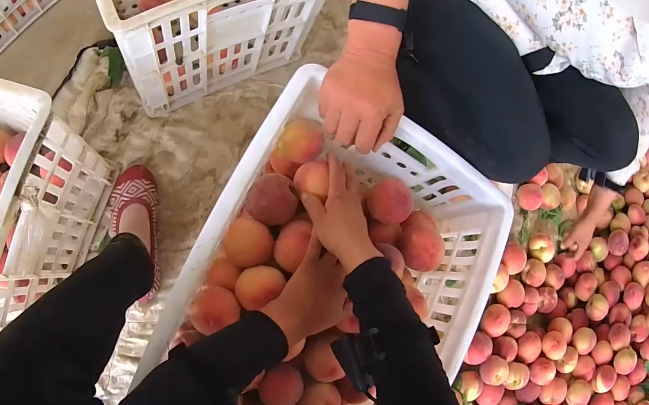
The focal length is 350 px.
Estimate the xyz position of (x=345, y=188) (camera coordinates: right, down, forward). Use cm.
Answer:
(2.8, -1.8, 46.7)

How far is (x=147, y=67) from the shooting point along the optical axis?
0.44 meters

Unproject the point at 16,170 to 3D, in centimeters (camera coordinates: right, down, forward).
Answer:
(-32.7, -4.7, 27.1)

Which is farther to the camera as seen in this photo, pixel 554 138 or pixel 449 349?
pixel 554 138

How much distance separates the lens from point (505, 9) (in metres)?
0.39

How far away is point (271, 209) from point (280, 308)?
139 millimetres

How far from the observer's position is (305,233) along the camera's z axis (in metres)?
0.47

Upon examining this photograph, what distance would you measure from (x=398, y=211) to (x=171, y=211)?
404mm

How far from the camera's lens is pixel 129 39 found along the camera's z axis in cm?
36.0

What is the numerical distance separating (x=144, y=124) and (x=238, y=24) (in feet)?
0.90

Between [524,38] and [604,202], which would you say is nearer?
[524,38]

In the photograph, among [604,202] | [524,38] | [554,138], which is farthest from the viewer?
[604,202]

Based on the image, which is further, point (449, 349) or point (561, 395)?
point (561, 395)

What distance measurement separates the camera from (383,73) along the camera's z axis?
0.38m

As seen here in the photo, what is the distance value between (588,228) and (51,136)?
1016 mm

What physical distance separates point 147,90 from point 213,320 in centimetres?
39.8

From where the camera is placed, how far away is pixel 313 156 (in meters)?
0.50

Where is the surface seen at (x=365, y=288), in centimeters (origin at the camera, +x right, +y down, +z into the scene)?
(4.5, 9.0, 36.6)

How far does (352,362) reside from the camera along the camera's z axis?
373 mm

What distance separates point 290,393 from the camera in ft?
1.44

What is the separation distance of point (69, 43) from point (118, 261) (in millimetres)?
583

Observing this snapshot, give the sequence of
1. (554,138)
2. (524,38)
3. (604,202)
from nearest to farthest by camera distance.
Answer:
1. (524,38)
2. (554,138)
3. (604,202)

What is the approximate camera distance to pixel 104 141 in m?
0.56
